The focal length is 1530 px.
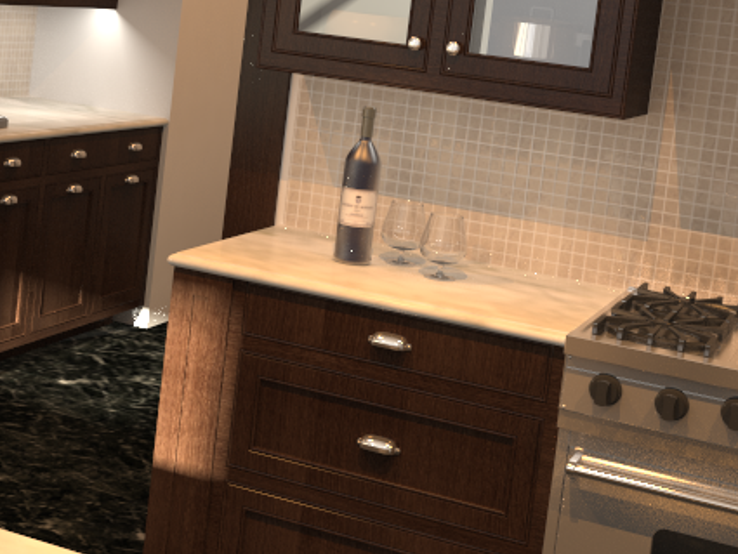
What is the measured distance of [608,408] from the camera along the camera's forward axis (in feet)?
10.5

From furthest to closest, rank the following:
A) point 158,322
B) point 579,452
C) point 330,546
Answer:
point 158,322, point 330,546, point 579,452

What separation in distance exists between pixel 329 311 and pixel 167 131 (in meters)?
3.13

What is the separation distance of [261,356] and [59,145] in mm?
2399

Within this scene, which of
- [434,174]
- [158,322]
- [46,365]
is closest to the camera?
[434,174]

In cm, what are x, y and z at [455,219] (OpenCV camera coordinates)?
(20, -13, 360)

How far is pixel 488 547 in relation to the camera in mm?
3399

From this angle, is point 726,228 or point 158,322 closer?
point 726,228

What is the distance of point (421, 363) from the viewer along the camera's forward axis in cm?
339

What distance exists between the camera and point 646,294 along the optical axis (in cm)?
367

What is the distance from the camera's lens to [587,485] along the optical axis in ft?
10.8

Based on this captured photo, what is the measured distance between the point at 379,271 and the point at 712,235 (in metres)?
0.80

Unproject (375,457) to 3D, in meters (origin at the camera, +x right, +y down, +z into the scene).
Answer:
(0.01, 0.39, 3.47)

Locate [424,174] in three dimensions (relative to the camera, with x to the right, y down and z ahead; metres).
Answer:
(0.14, -0.26, 3.96)

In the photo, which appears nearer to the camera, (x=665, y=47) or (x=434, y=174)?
(x=665, y=47)

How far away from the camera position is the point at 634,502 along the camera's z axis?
3.26 m

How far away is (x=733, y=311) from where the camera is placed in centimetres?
372

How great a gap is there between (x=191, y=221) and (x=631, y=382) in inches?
152

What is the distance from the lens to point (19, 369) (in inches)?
224

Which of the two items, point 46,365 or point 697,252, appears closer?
point 697,252

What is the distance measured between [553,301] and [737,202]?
0.52 m

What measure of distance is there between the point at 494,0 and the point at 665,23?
45 centimetres

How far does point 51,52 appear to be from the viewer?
6.55 m
